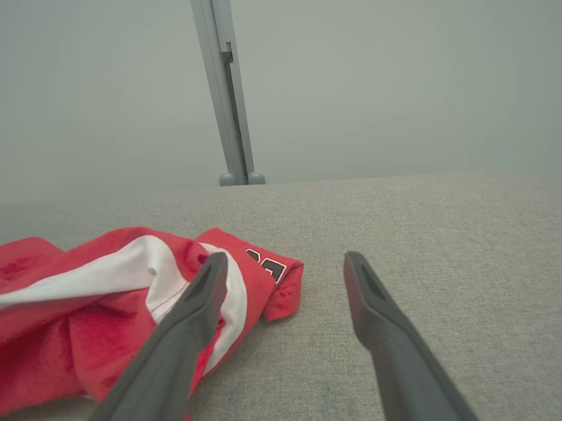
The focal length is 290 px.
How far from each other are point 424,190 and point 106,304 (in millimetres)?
326

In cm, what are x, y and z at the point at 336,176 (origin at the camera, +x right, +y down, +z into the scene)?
(13.3, -8.2, 69.9)

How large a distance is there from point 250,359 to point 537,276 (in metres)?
0.217

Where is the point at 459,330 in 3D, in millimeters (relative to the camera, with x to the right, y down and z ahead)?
(111, 75, 172)

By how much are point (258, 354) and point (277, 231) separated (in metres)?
0.125

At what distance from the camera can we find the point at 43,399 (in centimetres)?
12.9

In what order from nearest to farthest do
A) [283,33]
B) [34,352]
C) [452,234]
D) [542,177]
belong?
[34,352] → [452,234] → [542,177] → [283,33]

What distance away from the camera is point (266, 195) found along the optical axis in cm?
34.0

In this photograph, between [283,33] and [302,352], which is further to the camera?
[283,33]

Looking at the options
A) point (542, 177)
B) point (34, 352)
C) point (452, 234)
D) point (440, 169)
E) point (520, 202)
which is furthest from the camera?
point (440, 169)

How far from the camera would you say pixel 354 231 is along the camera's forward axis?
263mm

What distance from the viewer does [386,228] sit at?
10.41 inches

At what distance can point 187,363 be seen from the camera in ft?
0.219

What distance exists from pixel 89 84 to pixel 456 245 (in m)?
0.725

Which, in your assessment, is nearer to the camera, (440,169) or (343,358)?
(343,358)

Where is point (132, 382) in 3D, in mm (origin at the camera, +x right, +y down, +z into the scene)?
(-30, 35, 55)

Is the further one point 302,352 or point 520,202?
point 520,202

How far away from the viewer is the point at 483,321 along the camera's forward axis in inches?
6.95

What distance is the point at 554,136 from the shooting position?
0.623m

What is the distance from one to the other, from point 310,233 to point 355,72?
44.6 cm

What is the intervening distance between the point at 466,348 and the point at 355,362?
0.067 metres

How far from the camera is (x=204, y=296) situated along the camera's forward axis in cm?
8.1

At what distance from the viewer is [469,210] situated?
11.27 inches
